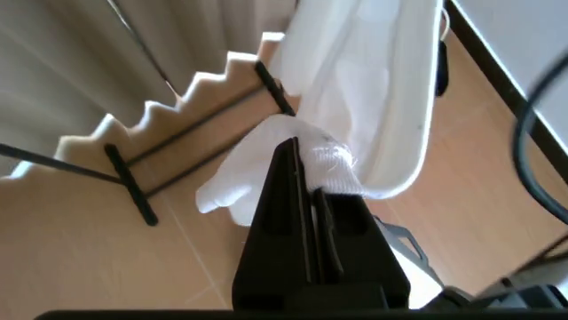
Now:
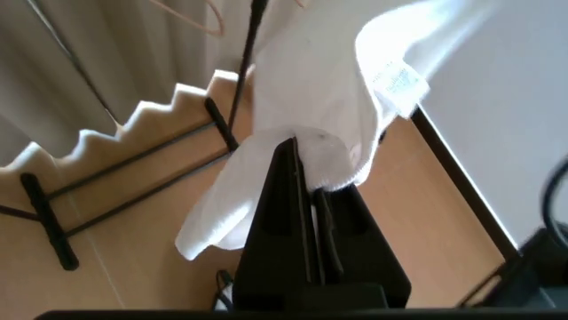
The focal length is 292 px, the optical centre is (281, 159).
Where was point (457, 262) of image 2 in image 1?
[529, 221]
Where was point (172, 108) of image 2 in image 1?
[225, 77]
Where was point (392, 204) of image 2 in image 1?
[454, 160]
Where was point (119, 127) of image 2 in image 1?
[178, 98]
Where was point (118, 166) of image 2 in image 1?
[181, 134]
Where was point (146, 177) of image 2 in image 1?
[207, 143]
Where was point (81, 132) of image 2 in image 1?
[146, 103]
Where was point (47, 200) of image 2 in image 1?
[127, 167]
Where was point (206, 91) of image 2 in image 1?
[256, 55]
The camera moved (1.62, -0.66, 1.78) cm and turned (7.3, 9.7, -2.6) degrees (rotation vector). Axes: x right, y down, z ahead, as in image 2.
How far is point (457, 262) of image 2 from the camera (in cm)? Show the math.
Same point in image 1: (529, 221)
Lens distortion: small
Without the rotation = (529, 221) rotated by (-7.3, -9.7, 2.6) degrees = (457, 261)
Shift in y = 261 - 262 = -1 px, too small to triangulate
Estimated depth ≈ 147.9 cm
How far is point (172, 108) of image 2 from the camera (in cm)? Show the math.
Same point in image 1: (225, 77)
Lens distortion: small
Without the rotation = (225, 77) rotated by (-7.3, -9.7, 2.6) degrees = (177, 110)
Shift in x = 177 - 172 = 5 px, too small to triangulate
Estimated depth ≈ 132.7 cm
